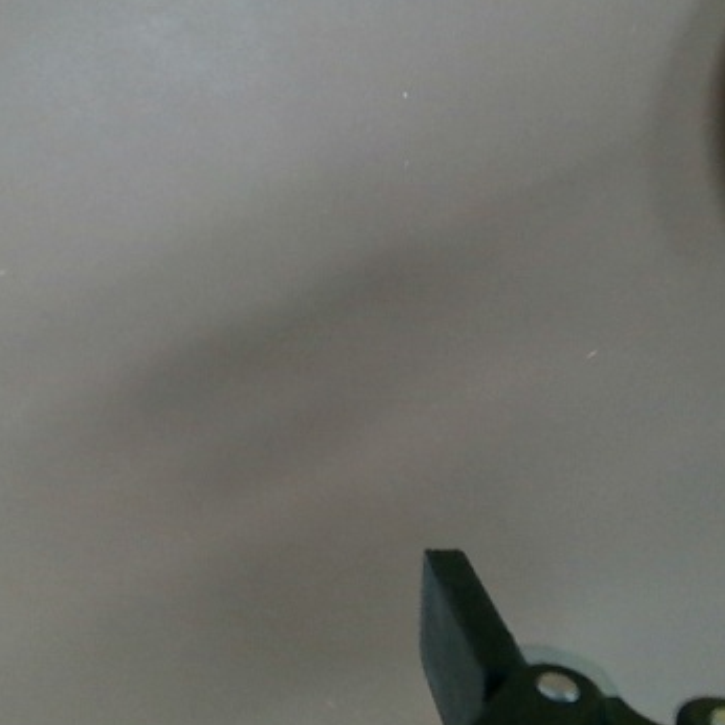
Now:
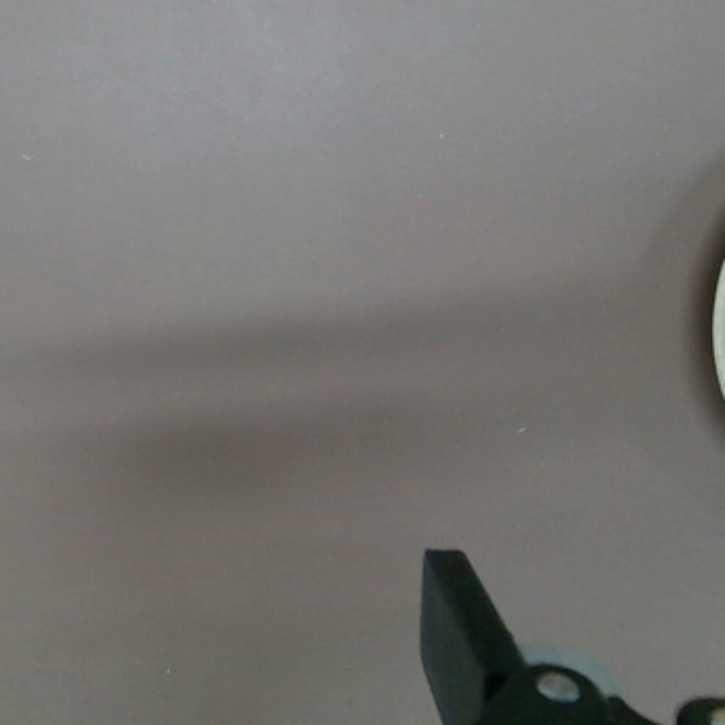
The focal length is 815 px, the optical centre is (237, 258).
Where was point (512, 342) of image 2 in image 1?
[544, 272]
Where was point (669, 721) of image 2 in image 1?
on the gripper
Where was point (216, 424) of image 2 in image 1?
[276, 455]
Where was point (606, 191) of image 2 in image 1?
[590, 86]
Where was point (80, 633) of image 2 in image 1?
[217, 695]
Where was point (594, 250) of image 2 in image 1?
[596, 150]
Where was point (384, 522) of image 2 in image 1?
[476, 491]
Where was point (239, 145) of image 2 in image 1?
[199, 174]
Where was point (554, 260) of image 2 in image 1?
[559, 175]
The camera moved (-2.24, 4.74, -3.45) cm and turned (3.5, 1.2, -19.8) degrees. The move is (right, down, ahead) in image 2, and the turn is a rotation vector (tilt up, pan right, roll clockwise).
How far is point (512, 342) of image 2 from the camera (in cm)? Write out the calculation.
In image 1: (544, 272)
Lens distortion: small
Without the rotation = (544, 272) rotated by (-3.5, -1.2, 19.8) degrees = (496, 421)
Parallax in y = 421 − 342 = 79 px
Pixels from centre = 421 − 258 = 163 px
Depth = (focal length × move down − pixels from centre × move ahead) / parallax = (815 × 4.74 − 163 × (-3.45)) / 79 = (3863.1 − (-562.35)) / 79 = 4425.45 / 79 = 56.0 cm
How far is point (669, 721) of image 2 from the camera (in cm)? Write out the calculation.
In image 1: it moves with the camera, so can't triangulate
Estimated depth ≈ 56.6 cm
